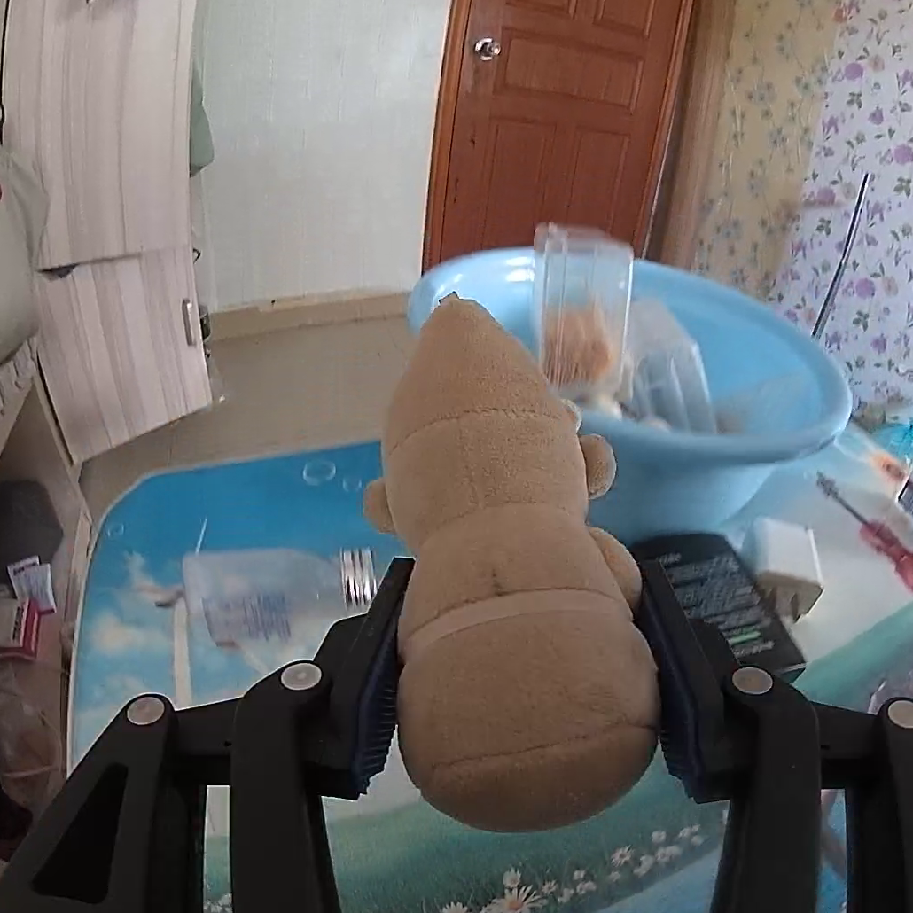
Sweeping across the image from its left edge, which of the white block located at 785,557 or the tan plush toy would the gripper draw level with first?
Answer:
the tan plush toy
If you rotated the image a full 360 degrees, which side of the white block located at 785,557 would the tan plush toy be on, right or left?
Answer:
left
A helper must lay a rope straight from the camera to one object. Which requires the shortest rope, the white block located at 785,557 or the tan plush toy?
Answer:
the tan plush toy
